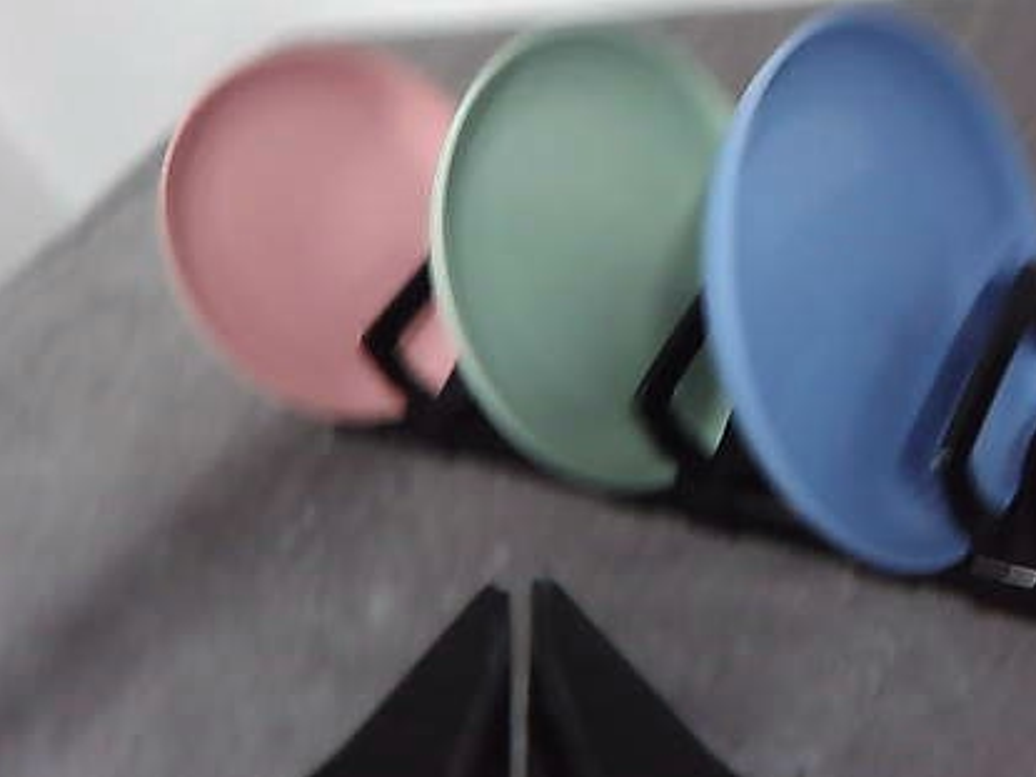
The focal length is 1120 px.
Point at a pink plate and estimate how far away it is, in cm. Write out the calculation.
Location: (298, 178)
Endpoints: (265, 390), (323, 48)
Apparent size = √((323 - 265)² + (390 - 48)²) = 347 px
Physical size ≈ 18.4 cm
Distance = focal length · physical size / apparent size = 1120 · 18.4 / 347 = 59.4 cm
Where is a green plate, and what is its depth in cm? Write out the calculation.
Location: (585, 136)
Endpoints: (533, 459), (601, 32)
Apparent size = √((601 - 533)² + (459 - 32)²) = 432 px
Physical size ≈ 18.2 cm
Distance = focal length · physical size / apparent size = 1120 · 18.2 / 432 = 47.2 cm
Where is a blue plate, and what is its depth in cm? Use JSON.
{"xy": [874, 218], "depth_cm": 41.8}
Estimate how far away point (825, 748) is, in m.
0.40
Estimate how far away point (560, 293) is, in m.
0.47
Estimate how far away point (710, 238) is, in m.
0.34
